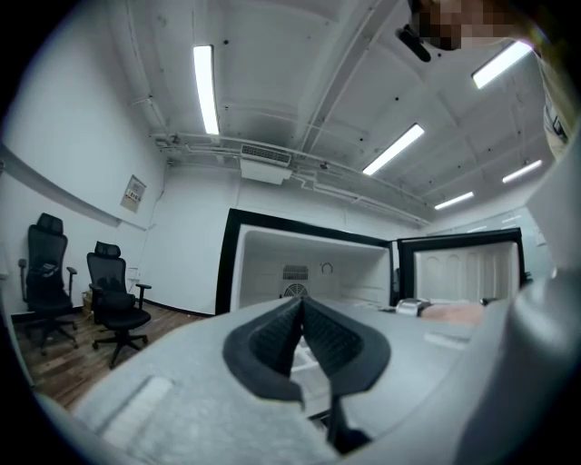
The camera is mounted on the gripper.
Which is the closer of the two, the point at (287, 185) or the point at (281, 163)? Reply in plain English.
The point at (281, 163), it seems.
Tell me the distance between the camera and the point at (348, 264). Round it. Reply in plain English.
That's 0.5 m.
closer to camera: the point at (329, 280) or the point at (370, 143)? Reply in plain English.
It's the point at (329, 280).
More than 2 m between the camera and the point at (324, 222)? True or false?
True.
Less than 5 m from the camera: is that where the point at (241, 126) is? True or false?
True.
Using depth, how far is the point at (329, 280) from the point at (370, 143)? Round it. Reply in plain English.
3.1 m
